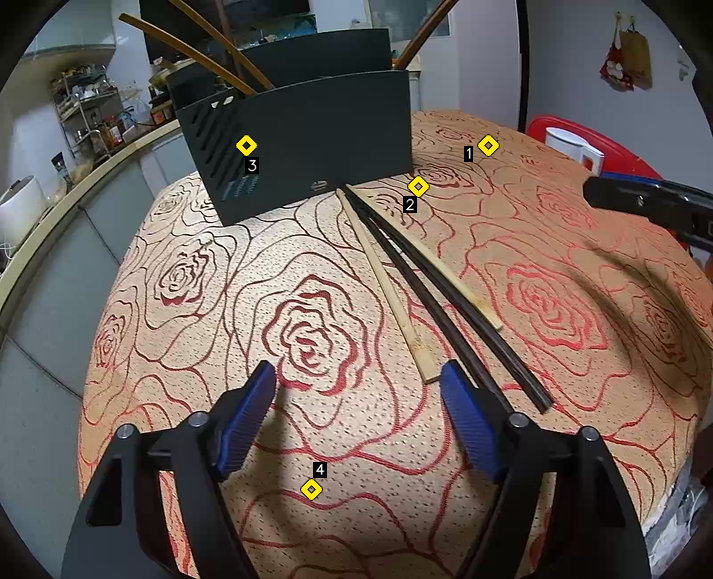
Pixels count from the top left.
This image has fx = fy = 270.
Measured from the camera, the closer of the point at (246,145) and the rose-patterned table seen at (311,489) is the rose-patterned table seen at (311,489).
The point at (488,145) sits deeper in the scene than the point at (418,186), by 76 mm.
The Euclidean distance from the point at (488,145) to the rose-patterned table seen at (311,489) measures 429 mm.
